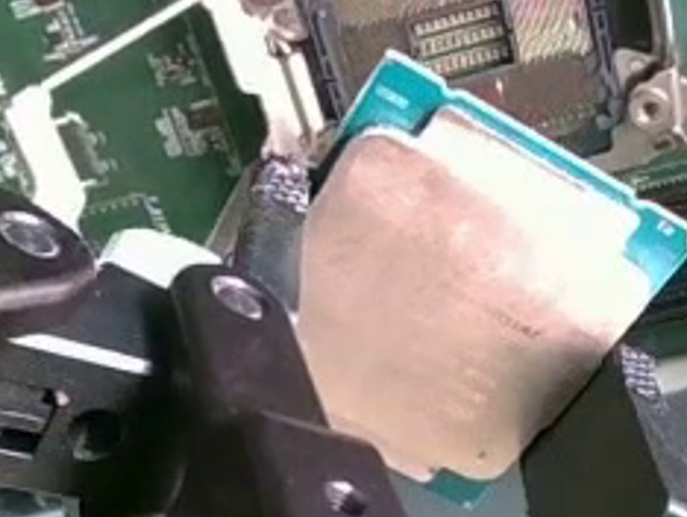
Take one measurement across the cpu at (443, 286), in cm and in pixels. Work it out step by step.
Actual size ≈ 4.4 cm
Endpoints: (306, 205), (588, 373)
Size in the image = √((588 - 306)² + (373 - 205)²) = 328 px
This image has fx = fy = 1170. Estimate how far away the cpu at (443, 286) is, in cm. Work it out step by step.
Distance = focal length × actual size / size in the image = 1170 × 4.4 / 328 = 15.7 cm
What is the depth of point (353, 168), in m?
0.139
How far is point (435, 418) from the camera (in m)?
0.160
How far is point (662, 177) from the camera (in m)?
0.259
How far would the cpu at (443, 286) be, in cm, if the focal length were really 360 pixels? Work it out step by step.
Distance = focal length × actual size / size in the image = 360 × 4.4 / 328 = 4.8 cm
